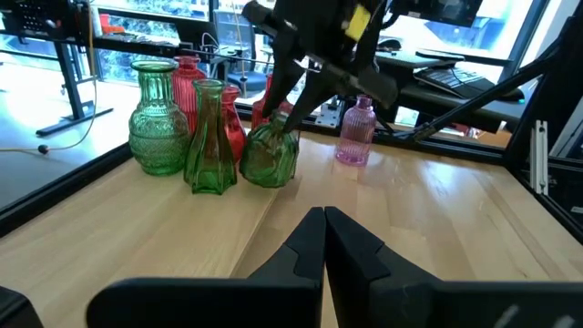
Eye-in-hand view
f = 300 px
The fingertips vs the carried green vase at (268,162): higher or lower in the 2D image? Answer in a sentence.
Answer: In the 2D image, the fingertips appear lower than the carried green vase at (268,162).
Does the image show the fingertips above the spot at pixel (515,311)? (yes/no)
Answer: Yes.
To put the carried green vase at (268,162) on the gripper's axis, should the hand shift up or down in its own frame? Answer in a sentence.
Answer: Go down.
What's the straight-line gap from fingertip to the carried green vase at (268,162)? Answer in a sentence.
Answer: The carried green vase at (268,162) is 23.9cm away.
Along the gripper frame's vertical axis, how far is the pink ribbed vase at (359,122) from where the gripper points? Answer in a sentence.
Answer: Shift 5.0cm down.
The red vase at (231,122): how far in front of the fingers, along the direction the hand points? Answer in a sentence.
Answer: It's 30.5cm.
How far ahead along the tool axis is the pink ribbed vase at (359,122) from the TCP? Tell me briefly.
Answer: Around 42.8cm to go.
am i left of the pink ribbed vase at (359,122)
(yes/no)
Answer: Yes
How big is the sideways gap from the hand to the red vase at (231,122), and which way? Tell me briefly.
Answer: 9.7cm left, approximately.
